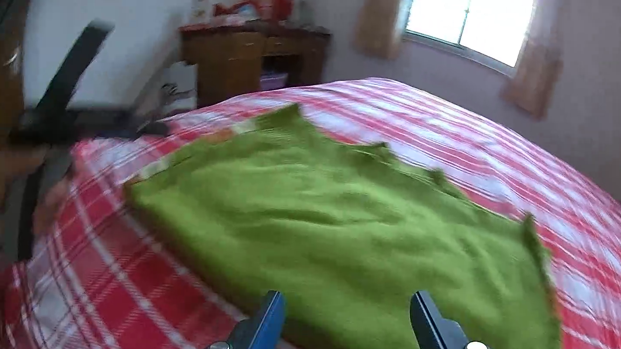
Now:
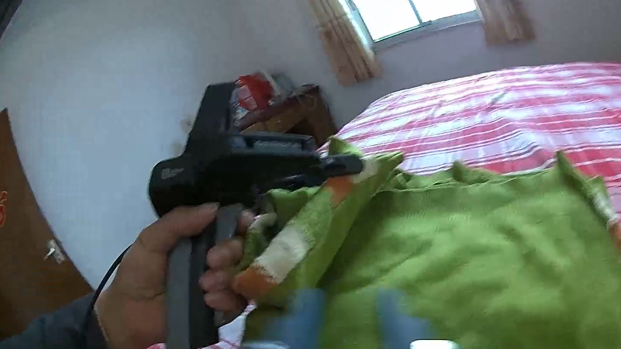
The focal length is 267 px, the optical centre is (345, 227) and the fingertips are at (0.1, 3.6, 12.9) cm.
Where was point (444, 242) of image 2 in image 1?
[415, 225]
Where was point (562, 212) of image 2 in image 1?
[514, 257]
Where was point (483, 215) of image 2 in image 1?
[446, 220]
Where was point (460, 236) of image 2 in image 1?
[427, 227]
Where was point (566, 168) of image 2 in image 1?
[531, 229]
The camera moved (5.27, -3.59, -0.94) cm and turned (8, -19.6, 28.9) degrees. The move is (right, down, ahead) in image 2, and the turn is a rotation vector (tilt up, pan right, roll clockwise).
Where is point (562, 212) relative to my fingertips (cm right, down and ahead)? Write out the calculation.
Match in image 1: (514, 257)
Lens distortion: too large to triangulate
Estimated depth ≈ 17.1 cm
Right of the camera ≈ 18.6 cm
Down from the camera ≈ -1.3 cm
Offset = (right, down, depth) - fingertips = (18.6, -1.3, 17.1) - (0.1, 3.6, 12.9) = (18.5, -4.9, 4.2) cm
Between the fingers? no
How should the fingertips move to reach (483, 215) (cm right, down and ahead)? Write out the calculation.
Match in image 1: (446, 220)
Lens distortion: too large to triangulate
Estimated depth ≈ 22.8 cm
Right of the camera ≈ 13.1 cm
Down from the camera ≈ -1.2 cm
Offset = (right, down, depth) - fingertips = (13.1, -1.2, 22.8) - (0.1, 3.6, 12.9) = (13.0, -4.8, 9.9) cm
Between the fingers? no
